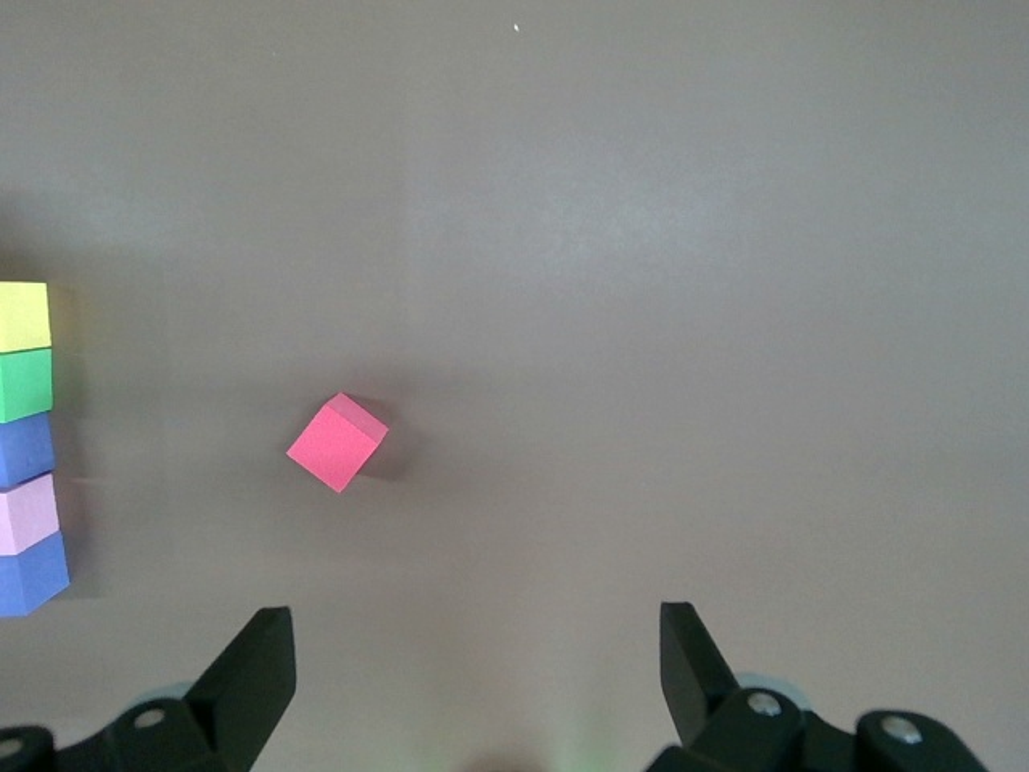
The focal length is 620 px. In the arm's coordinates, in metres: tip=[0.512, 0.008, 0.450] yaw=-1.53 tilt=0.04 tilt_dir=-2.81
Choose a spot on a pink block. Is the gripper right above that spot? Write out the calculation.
Pink block: pixel (341, 438)
Where the gripper would land: (497, 378)
Offset right in the picture ≈ -0.140 m
Offset up in the picture ≈ -0.042 m
Picture right, in the arm's axes = (cos(yaw), sin(yaw)) = (cos(-1.53), sin(-1.53)) = (0.041, -0.999)
Picture up, in the arm's axes = (-sin(yaw), cos(yaw)) = (0.999, 0.041)
Move = offset right × picture right + offset up × picture up = -0.140 × (0.041, -0.999) + (-0.042) × (0.999, 0.041) = (-0.048, 0.138) m
Target = tip + move = (0.512, 0.008) + (-0.048, 0.138) = (0.464, 0.146) m
Length of the move = √((-0.048)² + 0.138²) = 0.146 m
Lined up (within 0.02 m)? 0.146 ≥ 0.02, so no
